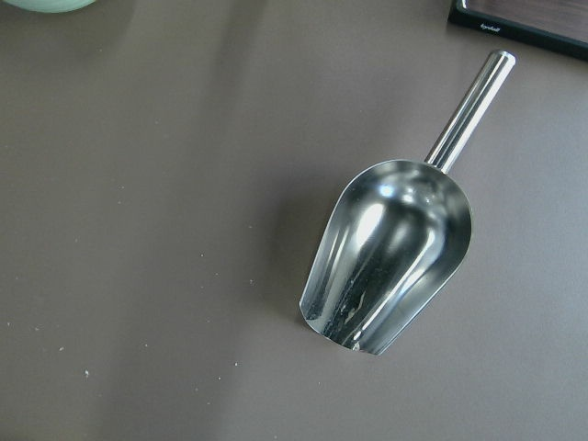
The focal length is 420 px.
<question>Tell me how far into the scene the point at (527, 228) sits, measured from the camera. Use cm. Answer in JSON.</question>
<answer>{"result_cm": 33.6}</answer>
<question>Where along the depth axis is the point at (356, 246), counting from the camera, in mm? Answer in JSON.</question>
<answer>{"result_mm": 309}</answer>
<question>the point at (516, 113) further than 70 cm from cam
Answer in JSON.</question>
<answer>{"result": false}</answer>
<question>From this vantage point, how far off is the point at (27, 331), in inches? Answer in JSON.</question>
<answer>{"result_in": 12.7}</answer>
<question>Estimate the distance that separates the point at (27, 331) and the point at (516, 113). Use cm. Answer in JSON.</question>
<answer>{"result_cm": 42.1}</answer>
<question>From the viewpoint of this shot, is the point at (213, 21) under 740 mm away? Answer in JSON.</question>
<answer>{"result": true}</answer>
